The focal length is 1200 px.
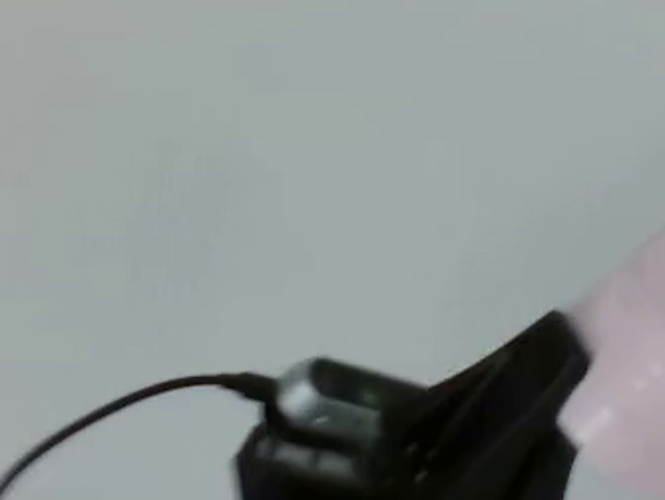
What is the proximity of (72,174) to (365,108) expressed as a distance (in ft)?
0.496

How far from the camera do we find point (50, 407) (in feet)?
2.186

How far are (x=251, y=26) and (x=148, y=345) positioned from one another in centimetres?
18.3

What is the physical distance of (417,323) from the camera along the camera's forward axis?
62.9cm

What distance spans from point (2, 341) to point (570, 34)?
334mm

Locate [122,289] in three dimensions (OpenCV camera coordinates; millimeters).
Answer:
(-111, 21, 631)

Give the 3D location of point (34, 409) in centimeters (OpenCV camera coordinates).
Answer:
(-16.8, 9.0, 66.8)

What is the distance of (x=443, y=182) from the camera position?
1.942ft

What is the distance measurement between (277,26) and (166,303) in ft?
0.523

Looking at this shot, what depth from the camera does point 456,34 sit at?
561 mm

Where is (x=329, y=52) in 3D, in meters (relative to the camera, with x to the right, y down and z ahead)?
(-0.002, -0.091, 0.569)

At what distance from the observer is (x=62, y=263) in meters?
0.627

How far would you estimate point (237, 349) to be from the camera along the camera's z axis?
64.2 centimetres

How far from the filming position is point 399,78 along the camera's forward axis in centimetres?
57.1

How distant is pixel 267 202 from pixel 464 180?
3.84 inches

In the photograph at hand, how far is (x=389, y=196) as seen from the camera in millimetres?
597

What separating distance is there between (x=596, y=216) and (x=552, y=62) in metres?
0.082

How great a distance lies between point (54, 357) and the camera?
65.1cm
